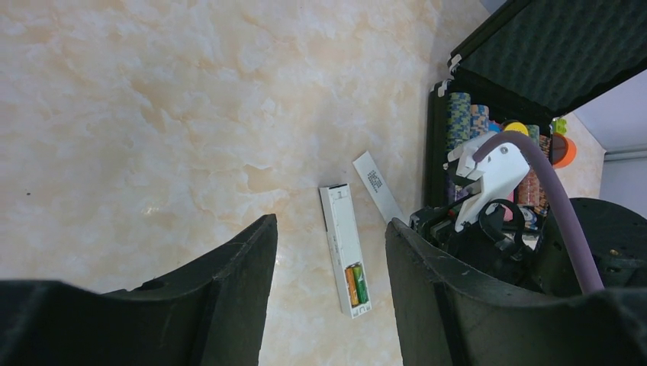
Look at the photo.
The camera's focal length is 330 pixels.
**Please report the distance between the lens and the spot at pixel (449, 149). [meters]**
0.451 m.

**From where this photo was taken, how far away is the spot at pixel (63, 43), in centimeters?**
Roughly 26.4 cm from the viewpoint.

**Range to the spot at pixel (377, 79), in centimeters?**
Looks like 43.6 cm.

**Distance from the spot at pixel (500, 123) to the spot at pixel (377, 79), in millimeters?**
Estimated: 249 mm.

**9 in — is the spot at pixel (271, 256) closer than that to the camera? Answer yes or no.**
Yes

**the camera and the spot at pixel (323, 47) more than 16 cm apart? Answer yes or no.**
Yes

